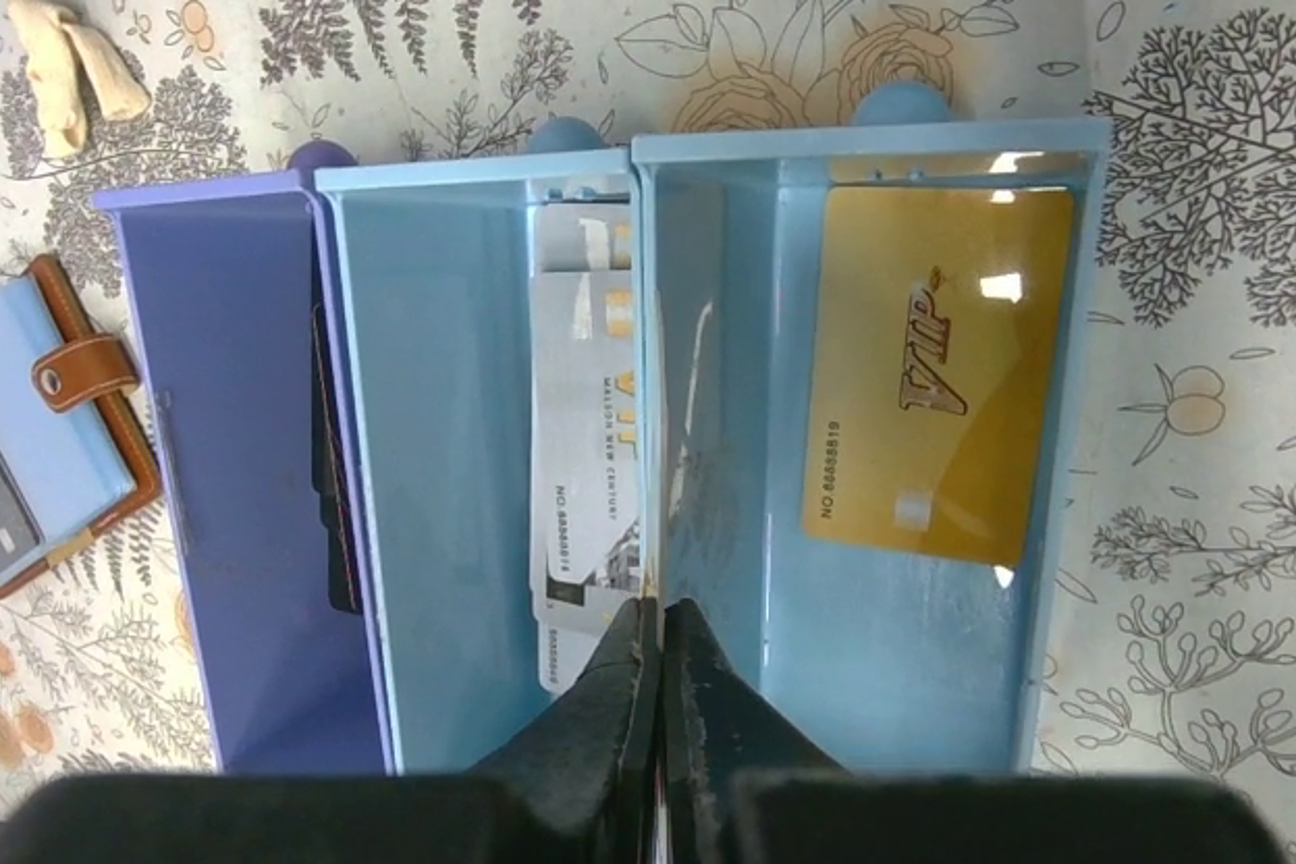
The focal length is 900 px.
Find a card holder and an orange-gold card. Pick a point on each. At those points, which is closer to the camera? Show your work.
Card holder: pixel (21, 420), depth ~ 37.0 cm
Orange-gold card: pixel (943, 258), depth ~ 20.5 cm
Depths: 20.5 < 37.0
Closer to the camera: orange-gold card
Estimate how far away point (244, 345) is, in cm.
25.8
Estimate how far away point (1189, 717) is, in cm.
21.3
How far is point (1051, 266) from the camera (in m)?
0.197
